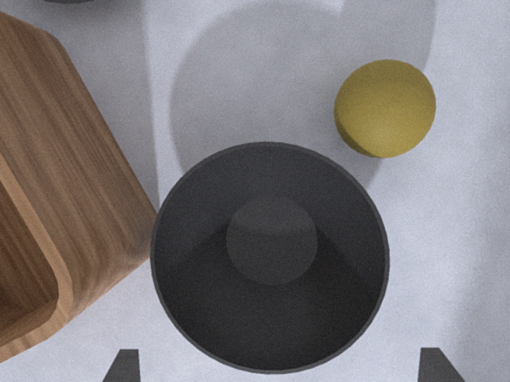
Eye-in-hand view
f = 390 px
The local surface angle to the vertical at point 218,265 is 42 degrees.
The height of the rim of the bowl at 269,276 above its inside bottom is 5.7 cm.
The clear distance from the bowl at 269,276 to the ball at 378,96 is 2.1 cm.
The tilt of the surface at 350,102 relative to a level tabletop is 50 degrees.
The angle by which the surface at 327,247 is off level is 48 degrees.
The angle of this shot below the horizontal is 81 degrees.
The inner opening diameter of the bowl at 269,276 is 15.6 cm.
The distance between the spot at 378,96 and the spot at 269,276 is 16.6 cm.
